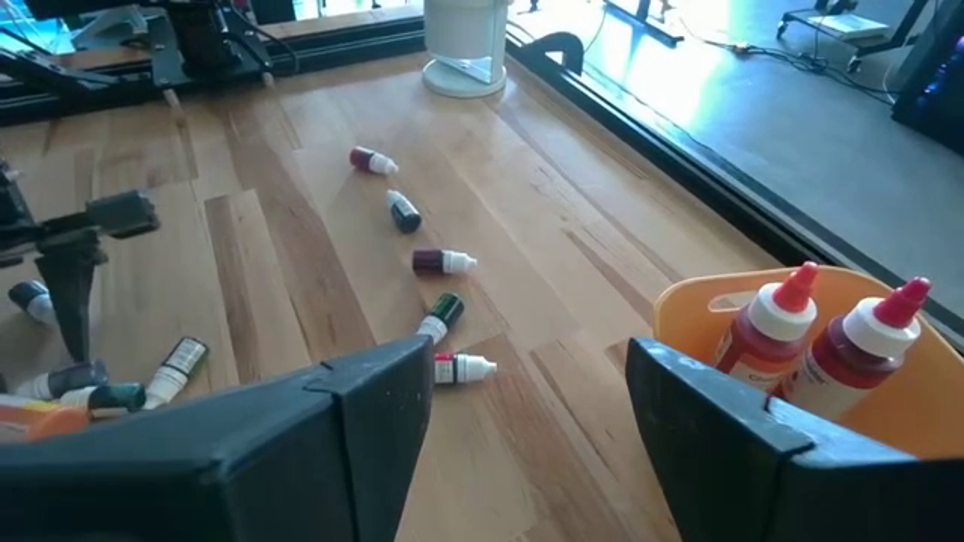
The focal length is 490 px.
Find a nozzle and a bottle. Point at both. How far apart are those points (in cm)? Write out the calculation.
Nozzle: pixel (791, 295), depth ~ 23.4 cm
Bottle: pixel (761, 347), depth ~ 24.5 cm
Difference in the image plane ~ 2.8 cm
Depth difference = 24.5 - 23.4 = 1.1 cm
Straight-line distance = sqrt(difference in the image plane**2 + depth difference**2) = sqrt(2.8**2 + 1.1**2) = 3.0 cm
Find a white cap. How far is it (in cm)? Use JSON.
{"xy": [780, 324], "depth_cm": 23.6}
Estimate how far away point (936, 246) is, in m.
1.677
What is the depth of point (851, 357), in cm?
24.4
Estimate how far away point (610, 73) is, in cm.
256.3
